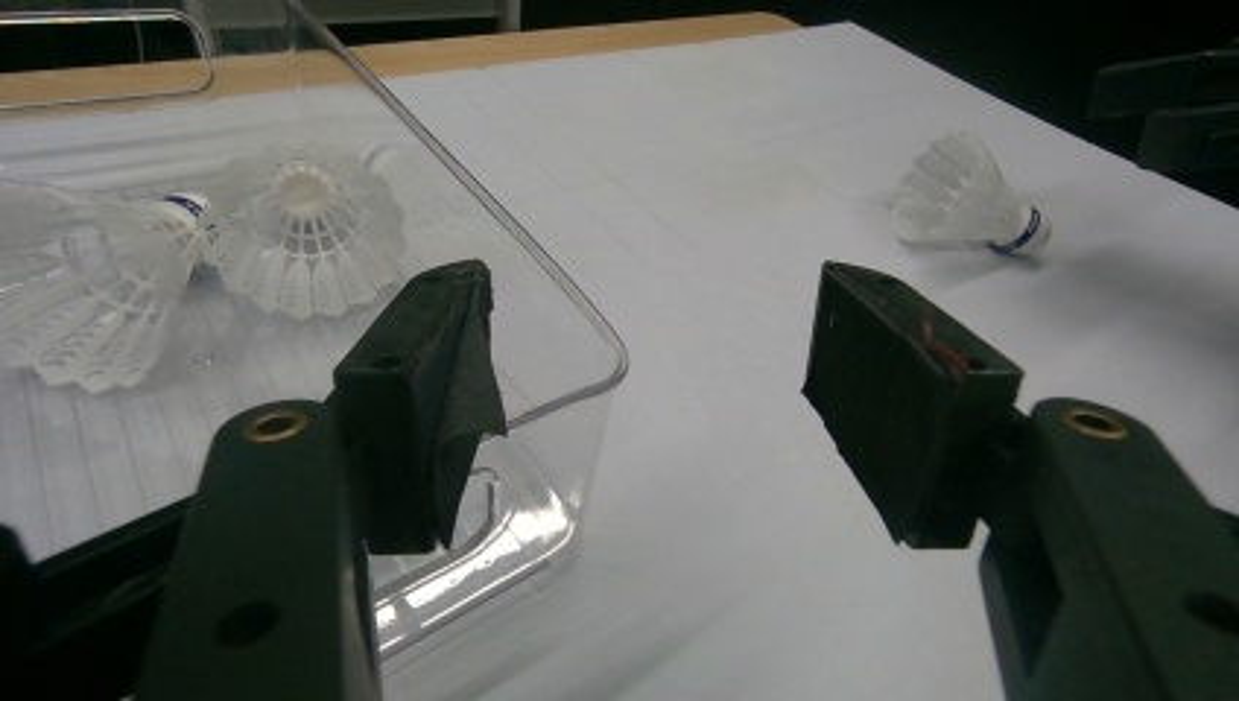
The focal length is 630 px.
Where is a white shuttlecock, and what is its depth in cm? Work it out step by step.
Position in the image: (957, 211)
Opposite edges: (969, 247), (977, 139)
Span in the image = √((977 − 969)² + (247 − 139)²) = 108 px
Physical span ≈ 5.6 cm
Distance from the camera = focal length × physical span / span in the image = 630 × 5.6 / 108 = 32.7 cm
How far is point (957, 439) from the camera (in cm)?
7.7
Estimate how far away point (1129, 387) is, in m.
0.291
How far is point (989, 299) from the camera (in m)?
0.324
